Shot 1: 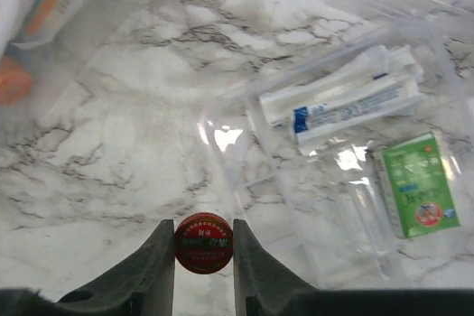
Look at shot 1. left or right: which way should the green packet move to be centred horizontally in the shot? Left
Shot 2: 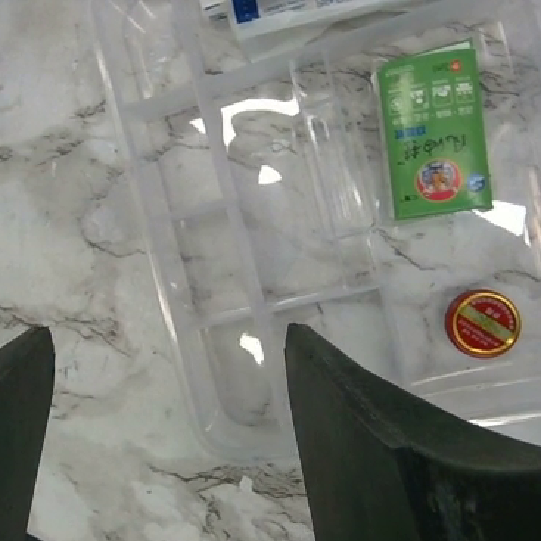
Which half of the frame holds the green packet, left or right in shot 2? Right
